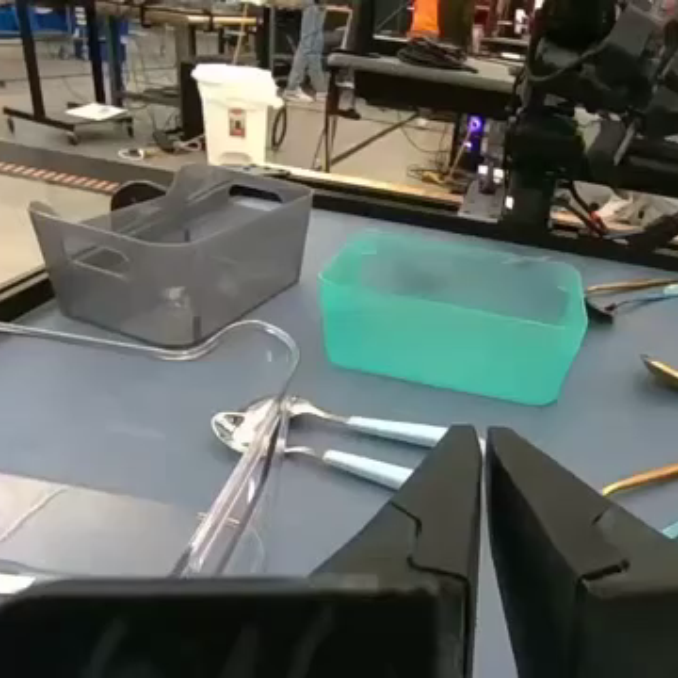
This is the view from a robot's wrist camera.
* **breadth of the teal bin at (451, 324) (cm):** 17.6
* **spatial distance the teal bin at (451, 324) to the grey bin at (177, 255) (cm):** 18.6
